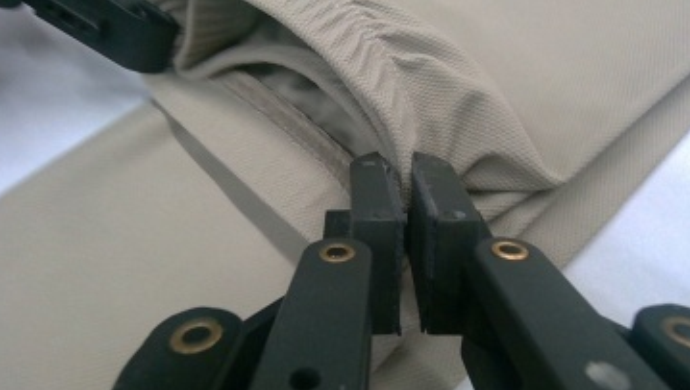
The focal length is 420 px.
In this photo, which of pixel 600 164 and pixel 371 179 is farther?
pixel 600 164

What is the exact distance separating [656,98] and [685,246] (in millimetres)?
54

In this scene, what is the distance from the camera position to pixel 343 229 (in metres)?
0.093

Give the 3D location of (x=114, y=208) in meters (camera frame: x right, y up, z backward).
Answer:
(-0.092, -0.005, -0.170)

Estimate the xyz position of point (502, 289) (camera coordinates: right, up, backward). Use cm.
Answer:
(2.5, -1.5, -6.3)

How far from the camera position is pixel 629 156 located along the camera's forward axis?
0.142 metres

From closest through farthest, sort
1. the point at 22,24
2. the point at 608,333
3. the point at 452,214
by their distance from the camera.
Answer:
1. the point at 608,333
2. the point at 452,214
3. the point at 22,24

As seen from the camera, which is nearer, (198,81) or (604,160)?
(604,160)

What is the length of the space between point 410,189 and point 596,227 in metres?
0.075

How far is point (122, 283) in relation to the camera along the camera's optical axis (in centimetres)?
15.6

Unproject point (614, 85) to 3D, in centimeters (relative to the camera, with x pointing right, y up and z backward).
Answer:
(10.0, 4.1, -15.0)

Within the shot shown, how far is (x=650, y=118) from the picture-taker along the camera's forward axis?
0.147m

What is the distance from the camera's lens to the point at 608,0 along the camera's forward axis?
17.1 centimetres

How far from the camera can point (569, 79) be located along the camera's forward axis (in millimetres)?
153

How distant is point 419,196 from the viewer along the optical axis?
0.295 ft

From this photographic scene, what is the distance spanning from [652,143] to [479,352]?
121 millimetres

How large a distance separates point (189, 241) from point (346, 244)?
0.105 m

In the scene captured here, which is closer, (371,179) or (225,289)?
(371,179)

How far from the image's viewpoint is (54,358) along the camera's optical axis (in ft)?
0.471

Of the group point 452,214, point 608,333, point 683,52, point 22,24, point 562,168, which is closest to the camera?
point 608,333

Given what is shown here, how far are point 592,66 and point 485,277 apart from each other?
0.131 meters

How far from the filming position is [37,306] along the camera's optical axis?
154mm
